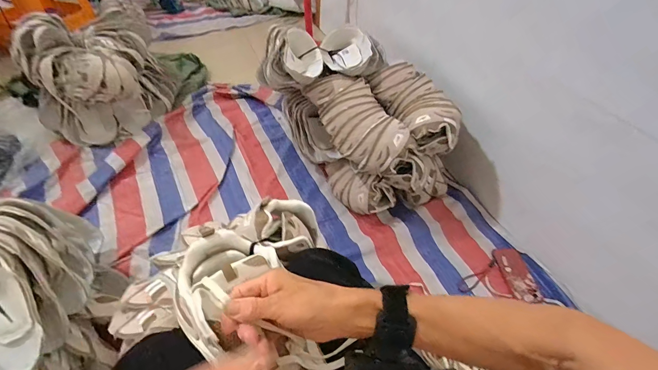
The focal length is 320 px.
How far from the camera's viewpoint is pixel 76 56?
3.329 ft

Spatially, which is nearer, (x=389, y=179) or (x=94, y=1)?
(x=389, y=179)

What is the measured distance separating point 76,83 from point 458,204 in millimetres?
1282

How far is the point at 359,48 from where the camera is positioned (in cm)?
101.9

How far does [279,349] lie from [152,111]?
3.821 feet

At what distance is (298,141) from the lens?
41.29 inches

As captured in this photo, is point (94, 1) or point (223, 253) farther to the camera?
point (94, 1)

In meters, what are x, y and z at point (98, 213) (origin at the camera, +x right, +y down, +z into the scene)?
(-0.683, 0.085, 0.947)

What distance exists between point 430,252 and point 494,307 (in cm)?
65.7

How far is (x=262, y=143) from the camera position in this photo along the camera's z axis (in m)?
1.21

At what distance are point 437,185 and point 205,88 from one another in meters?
1.04

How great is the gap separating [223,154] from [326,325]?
0.98 m

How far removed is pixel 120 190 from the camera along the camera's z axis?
1.00 m

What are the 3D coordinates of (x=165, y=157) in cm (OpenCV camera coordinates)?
(-56.4, -9.6, 110.3)

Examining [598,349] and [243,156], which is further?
[243,156]

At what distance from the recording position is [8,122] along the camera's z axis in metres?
1.16

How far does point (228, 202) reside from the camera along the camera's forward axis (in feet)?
3.31

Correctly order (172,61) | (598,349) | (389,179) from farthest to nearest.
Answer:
(172,61), (389,179), (598,349)

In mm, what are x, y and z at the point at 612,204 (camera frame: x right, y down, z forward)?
(577, 40, 651)

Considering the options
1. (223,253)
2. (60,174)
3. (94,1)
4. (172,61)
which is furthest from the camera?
(94,1)

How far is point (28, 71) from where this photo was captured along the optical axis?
999 mm

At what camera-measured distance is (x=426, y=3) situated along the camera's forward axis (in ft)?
3.83

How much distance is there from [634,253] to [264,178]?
98.4 centimetres
